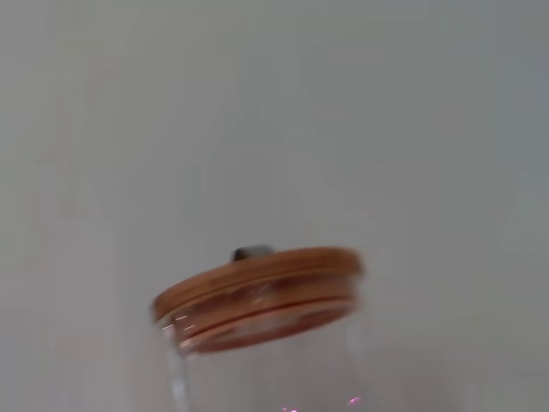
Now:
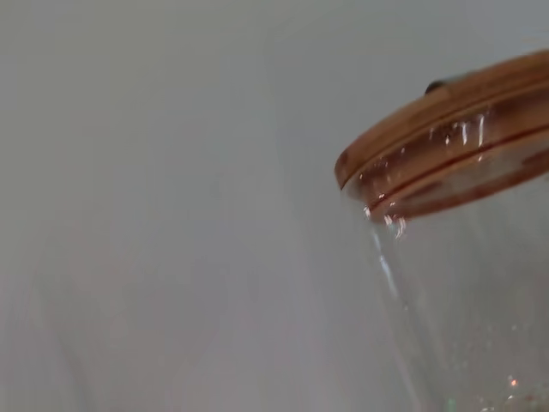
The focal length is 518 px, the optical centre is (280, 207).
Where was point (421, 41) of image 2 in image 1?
[248, 201]
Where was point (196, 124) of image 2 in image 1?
[32, 231]
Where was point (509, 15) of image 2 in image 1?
[314, 196]
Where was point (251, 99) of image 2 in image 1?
[93, 218]
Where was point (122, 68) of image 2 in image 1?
out of view
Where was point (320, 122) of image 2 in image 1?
[154, 250]
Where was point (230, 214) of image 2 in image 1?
[48, 325]
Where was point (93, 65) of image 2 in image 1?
out of view
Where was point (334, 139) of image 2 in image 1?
[164, 267]
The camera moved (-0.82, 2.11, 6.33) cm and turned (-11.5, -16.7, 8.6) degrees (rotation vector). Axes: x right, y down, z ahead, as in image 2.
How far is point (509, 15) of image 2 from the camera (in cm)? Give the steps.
In image 1: (314, 196)
Lens distortion: small
Corrected for the turn = (314, 196) rotated by (11.5, 16.7, -8.6) degrees = (466, 68)
Parallax in y = 68 - 15 = 53 px
Pixels from centre = 68 - 207 = -139 px
Depth = (focal length × move down - pixels from centre × move ahead) / parallax = (518 × 2.11 - (-139) × 6.33) / 53 = (1092.98 - (-879.87)) / 53 = 1972.85 / 53 = 37.2 cm
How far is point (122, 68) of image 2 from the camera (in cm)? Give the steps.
In image 1: out of view, so can't triangulate
Estimated depth ≈ 60.4 cm
